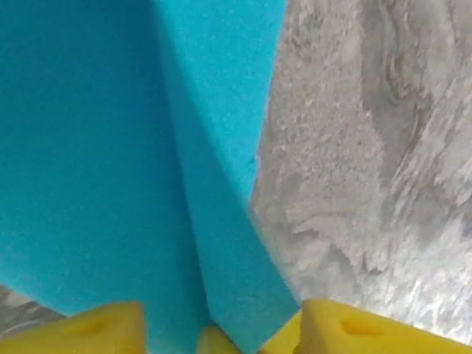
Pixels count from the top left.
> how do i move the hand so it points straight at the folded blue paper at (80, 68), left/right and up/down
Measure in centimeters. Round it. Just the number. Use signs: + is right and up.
[-3, 3]
